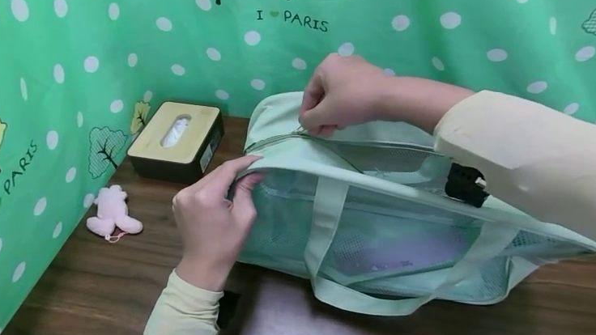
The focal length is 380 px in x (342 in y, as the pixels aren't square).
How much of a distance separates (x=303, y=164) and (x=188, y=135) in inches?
14.02

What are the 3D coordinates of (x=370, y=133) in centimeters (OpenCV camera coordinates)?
(8.0, -4.2, 42.1)

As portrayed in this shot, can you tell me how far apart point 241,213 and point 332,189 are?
0.09 meters

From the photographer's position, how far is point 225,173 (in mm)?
342

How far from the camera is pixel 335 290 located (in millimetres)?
461

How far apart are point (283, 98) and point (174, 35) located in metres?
0.33

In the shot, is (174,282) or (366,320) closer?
(174,282)

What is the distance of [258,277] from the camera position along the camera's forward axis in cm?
53.7

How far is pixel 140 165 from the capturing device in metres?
0.63

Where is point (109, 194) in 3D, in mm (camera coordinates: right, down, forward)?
(-303, 49, 598)

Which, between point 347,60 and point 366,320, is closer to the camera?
point 347,60

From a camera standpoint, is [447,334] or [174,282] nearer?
[174,282]

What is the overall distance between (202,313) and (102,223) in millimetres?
317

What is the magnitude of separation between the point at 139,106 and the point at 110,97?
0.09m

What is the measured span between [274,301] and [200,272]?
20.3cm

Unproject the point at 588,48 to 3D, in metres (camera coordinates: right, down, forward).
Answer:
(0.427, -0.194, 0.561)

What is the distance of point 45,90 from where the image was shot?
1.424 feet

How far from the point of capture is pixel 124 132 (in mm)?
683

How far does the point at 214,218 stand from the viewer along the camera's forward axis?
0.33 meters

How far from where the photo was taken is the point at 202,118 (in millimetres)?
669

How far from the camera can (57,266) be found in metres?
0.53
